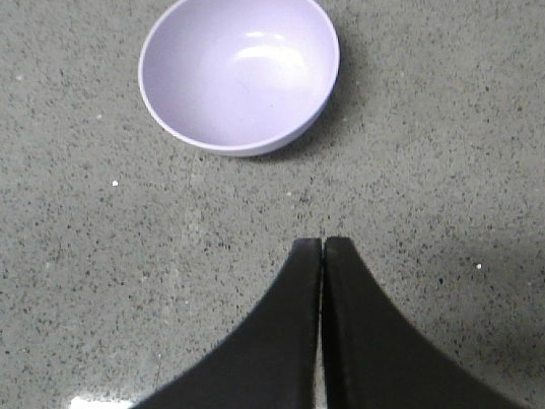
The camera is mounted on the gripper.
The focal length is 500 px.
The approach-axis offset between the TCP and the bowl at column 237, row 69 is 275 mm.
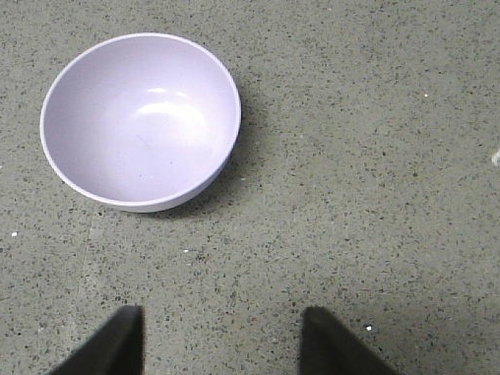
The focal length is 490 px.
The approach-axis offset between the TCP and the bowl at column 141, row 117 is 275 mm.
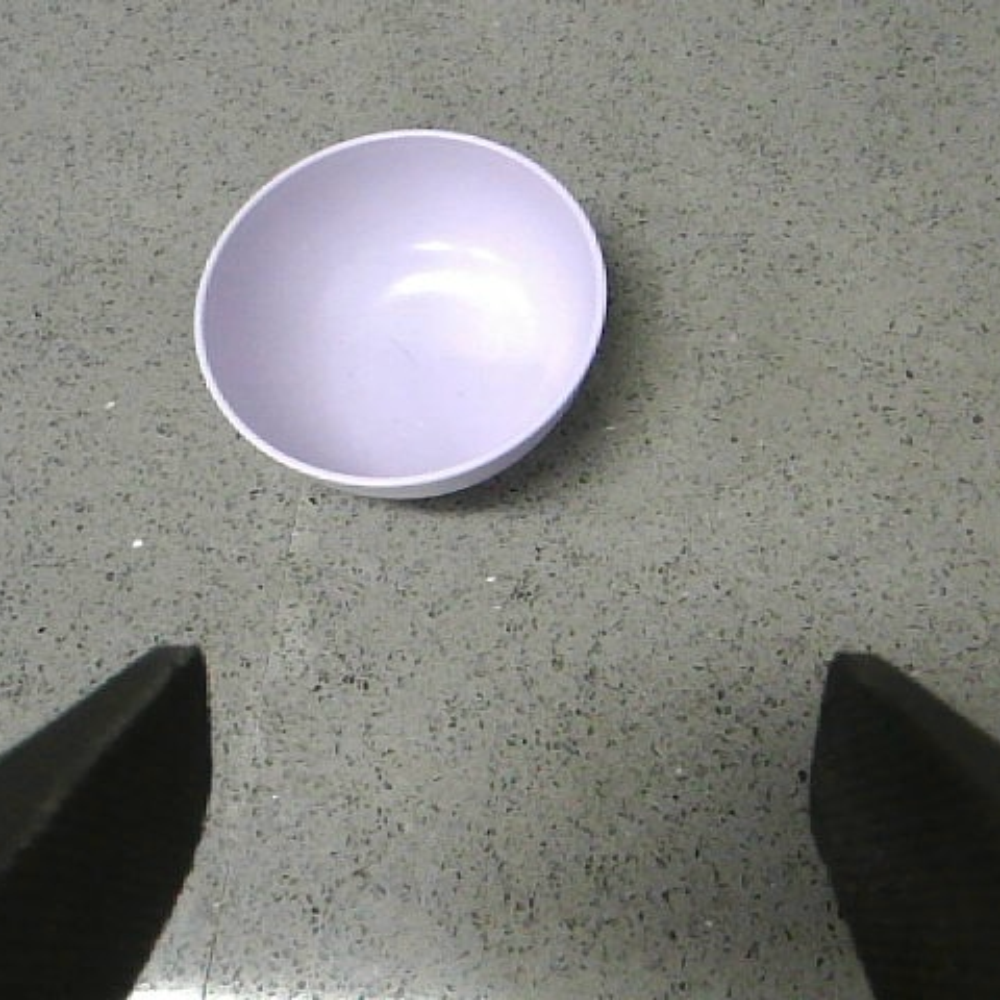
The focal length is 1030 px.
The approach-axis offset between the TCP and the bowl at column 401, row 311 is 274 mm.
